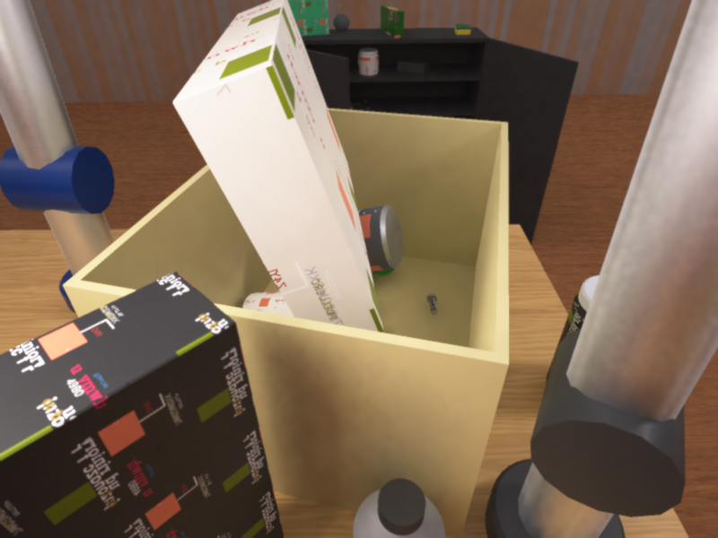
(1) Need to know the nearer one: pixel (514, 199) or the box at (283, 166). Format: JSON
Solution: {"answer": "box at (283, 166)"}
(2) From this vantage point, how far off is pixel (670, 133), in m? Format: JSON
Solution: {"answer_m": 0.186}
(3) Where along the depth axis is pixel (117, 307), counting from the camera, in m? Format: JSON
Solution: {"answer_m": 0.224}
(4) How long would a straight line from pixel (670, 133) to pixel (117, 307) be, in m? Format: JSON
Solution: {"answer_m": 0.253}
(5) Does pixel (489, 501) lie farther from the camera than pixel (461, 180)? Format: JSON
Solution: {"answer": false}
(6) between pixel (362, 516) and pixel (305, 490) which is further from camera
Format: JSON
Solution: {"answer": "pixel (305, 490)"}
